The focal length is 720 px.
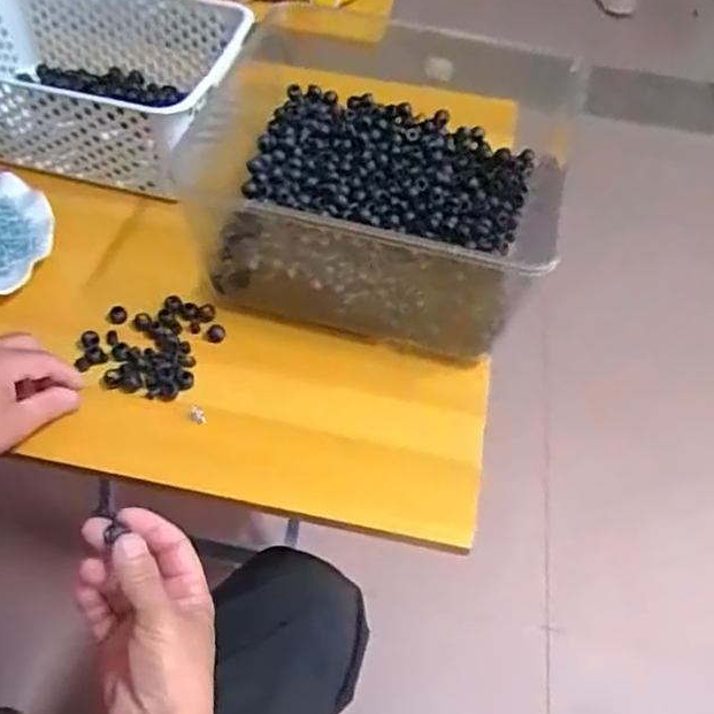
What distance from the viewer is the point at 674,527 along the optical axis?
1266mm

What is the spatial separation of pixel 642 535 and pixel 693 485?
122 mm

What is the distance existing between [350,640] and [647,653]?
34.81 inches

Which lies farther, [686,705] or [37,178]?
[686,705]

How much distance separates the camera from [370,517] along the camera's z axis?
53.2cm

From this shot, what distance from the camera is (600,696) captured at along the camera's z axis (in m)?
1.224

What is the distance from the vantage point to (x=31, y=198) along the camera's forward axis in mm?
688

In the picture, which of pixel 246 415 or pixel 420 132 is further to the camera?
pixel 420 132

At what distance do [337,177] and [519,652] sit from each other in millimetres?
674

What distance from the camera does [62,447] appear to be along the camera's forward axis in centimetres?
54.6

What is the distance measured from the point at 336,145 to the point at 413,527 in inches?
15.65

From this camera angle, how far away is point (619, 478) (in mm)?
1315

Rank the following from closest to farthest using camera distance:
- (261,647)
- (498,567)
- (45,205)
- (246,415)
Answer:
(261,647)
(246,415)
(45,205)
(498,567)

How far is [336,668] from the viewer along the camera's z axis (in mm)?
532

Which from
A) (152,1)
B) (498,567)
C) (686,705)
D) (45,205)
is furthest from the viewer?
(686,705)

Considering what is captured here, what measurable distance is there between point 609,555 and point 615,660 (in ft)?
0.582

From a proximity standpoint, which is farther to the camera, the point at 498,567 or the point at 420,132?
the point at 498,567

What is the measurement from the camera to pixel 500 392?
4.324 feet

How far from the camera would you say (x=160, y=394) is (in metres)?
0.588

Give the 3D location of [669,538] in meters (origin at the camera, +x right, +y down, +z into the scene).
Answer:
(0.543, 0.317, 1.263)

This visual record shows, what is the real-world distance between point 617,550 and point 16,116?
1.149 metres

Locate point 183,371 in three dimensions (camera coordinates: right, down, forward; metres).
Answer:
(-0.145, 0.013, 0.595)

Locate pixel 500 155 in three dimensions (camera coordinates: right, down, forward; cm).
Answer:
(14.2, -19.9, 74.6)
